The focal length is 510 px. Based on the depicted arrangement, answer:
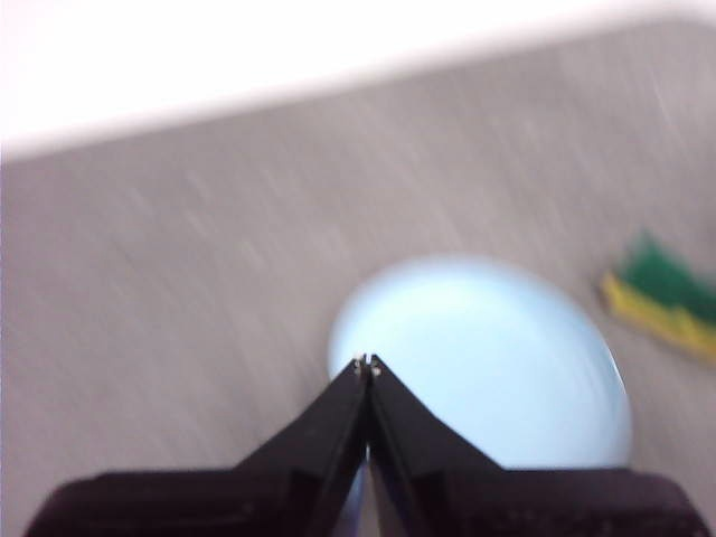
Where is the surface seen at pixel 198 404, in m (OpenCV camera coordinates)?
(-0.124, 0.100, 0.377)

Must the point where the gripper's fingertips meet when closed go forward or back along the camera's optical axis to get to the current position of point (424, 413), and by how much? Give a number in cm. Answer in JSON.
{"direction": "back", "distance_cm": 3.5}

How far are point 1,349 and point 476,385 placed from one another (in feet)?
1.276

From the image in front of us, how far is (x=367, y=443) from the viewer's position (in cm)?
11.5

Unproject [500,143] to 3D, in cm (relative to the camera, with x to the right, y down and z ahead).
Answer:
(17.7, -16.6, 67.2)

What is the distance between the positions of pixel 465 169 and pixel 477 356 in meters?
0.301

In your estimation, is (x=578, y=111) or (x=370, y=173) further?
(x=578, y=111)

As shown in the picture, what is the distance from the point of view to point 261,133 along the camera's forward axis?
0.710 meters

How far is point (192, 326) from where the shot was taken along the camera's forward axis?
43.9cm

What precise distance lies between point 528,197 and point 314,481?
1.811 feet

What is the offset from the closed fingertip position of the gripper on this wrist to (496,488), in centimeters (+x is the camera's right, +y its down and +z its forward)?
(1.4, -0.4, -7.8)

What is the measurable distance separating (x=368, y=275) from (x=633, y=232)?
0.276m

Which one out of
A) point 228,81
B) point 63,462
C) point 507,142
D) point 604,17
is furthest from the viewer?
point 604,17

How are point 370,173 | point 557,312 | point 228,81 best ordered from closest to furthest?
point 557,312 < point 370,173 < point 228,81

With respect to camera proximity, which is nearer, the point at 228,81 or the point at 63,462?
the point at 63,462

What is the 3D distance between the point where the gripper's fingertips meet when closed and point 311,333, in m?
0.300

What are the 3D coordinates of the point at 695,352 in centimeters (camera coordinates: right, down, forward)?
(25.7, 6.5, 39.9)

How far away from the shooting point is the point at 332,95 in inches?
31.14

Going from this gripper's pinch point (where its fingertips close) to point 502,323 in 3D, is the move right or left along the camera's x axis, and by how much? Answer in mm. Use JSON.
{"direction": "right", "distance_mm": 111}

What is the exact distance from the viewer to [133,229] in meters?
0.553

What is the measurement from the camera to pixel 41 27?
599mm

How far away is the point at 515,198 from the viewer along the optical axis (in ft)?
1.886

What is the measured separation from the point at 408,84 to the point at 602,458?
0.642m

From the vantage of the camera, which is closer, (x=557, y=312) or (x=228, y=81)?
(x=557, y=312)

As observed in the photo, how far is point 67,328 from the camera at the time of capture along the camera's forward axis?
441 mm

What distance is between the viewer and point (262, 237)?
53.5 centimetres

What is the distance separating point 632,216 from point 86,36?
0.670 metres
